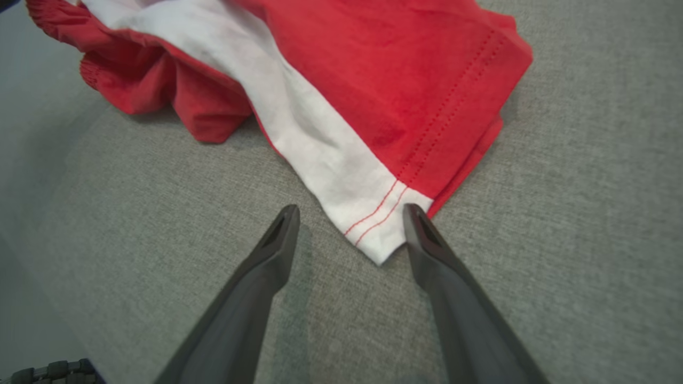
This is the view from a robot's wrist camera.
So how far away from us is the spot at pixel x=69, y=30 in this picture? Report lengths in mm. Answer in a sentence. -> Seen from the camera, the spot at pixel x=69, y=30 lies at a depth of 135 millimeters.
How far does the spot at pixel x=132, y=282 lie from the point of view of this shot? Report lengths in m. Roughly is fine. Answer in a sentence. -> The estimated depth of the spot at pixel x=132, y=282 from the camera is 0.12 meters.
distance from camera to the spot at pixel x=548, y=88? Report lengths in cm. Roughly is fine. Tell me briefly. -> The spot at pixel x=548, y=88 sits 11 centimeters from the camera.
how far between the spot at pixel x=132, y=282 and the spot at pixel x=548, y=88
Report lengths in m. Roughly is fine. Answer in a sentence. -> The segment joining the spot at pixel x=132, y=282 and the spot at pixel x=548, y=88 has a length of 0.21 meters.
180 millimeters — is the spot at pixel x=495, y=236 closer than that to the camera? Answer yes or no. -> Yes
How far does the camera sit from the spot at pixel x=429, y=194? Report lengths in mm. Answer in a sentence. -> Measured from the camera, the spot at pixel x=429, y=194 is 98 millimeters away.
